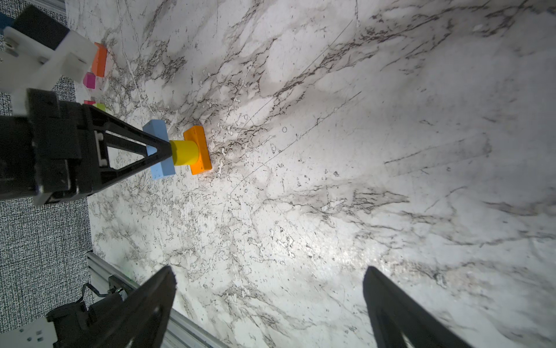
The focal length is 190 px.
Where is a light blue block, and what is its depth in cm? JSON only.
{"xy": [163, 169], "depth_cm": 21.5}
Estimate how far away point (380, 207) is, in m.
0.157
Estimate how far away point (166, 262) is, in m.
0.353
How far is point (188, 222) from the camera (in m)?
0.306
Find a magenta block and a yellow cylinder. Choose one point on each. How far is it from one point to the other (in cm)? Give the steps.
Magenta block: pixel (91, 81), depth: about 47.5 cm
Yellow cylinder: pixel (184, 148), depth: about 24.0 cm
Offset in the image plane: about 37.5 cm
Depth offset = 47.5 - 24.0 = 23.5 cm
Total distance = sqrt(offset in the image plane^2 + depth offset^2) = sqrt(37.5^2 + 23.5^2) = 44.3 cm
